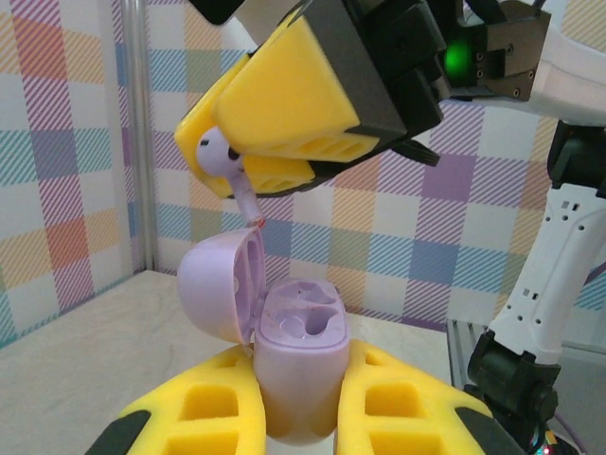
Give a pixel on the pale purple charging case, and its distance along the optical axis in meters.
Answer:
(299, 372), 0.069 meters

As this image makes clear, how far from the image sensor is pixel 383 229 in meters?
0.775

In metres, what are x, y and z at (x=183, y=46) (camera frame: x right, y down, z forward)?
(-0.249, -0.394, 0.801)

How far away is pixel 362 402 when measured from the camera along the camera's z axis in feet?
0.209

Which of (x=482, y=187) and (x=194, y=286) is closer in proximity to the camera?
(x=194, y=286)

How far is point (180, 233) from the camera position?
935mm

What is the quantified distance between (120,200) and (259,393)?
2.962ft

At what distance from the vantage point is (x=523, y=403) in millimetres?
400

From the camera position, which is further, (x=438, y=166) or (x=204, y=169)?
(x=438, y=166)

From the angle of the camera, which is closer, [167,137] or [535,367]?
[535,367]

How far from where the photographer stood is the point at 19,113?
0.615 metres

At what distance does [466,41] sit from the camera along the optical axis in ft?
0.728

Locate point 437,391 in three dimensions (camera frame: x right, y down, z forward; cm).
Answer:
(2.5, 2.9, 6.6)

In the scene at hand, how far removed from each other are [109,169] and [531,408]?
0.857 m

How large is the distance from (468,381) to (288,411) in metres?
0.625

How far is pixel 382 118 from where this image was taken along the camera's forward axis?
4.75 inches

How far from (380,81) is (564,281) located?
37.5 cm

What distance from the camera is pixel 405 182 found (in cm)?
73.6
